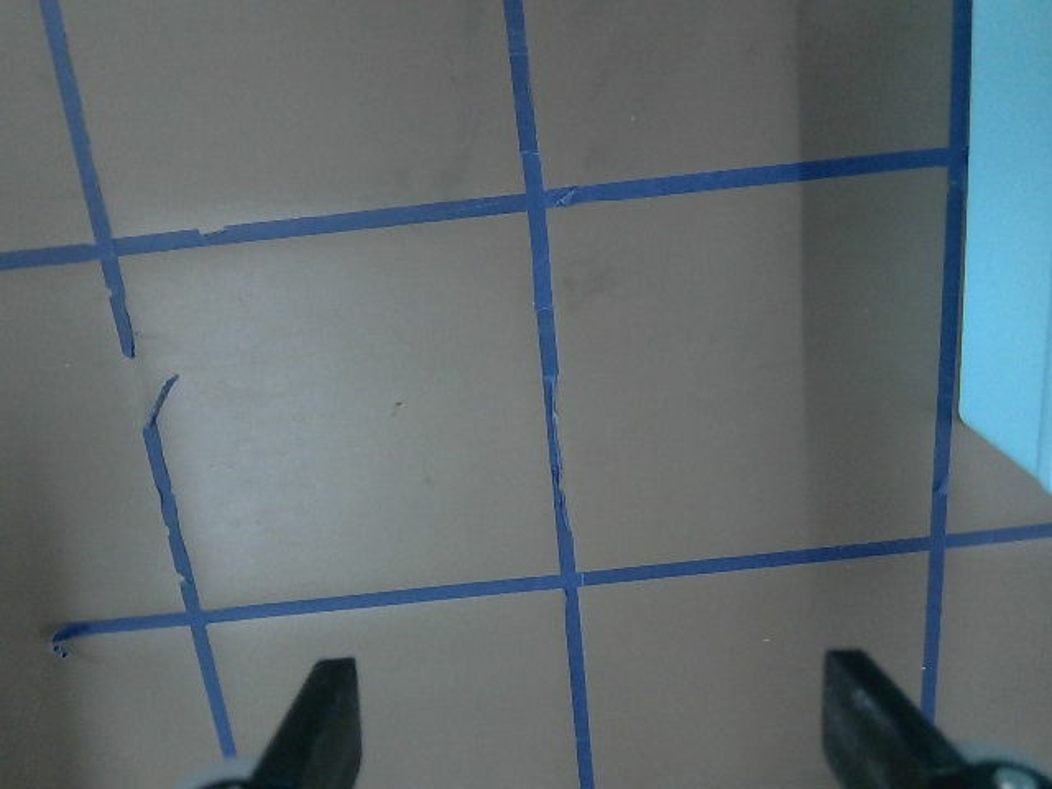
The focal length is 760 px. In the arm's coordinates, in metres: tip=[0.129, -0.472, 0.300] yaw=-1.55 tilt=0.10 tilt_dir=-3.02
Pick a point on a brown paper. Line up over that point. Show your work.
Brown paper: pixel (543, 413)
Where the gripper would land: (544, 384)
Error right in the picture ≈ -0.001 m
Error up in the picture ≈ -0.019 m
Picture right, in the arm's axes = (cos(yaw), sin(yaw)) = (cos(-1.55), sin(-1.55)) = (0.021, -1.000)
Picture up, in the arm's axes = (-sin(yaw), cos(yaw)) = (1.000, 0.021)
Move = error right × picture right + error up × picture up = -0.001 × (0.021, -1.000) + (-0.019) × (1.000, 0.021) = (-0.019, 0.001) m
Target = tip + move = (0.129, -0.472) + (-0.019, 0.001) = (0.110, -0.471) m
Length of the move = √((-0.019)² + 0.001²) = 0.019 m
Lined up before the move (within 0.02 m)? 0.019 < 0.02, so yes
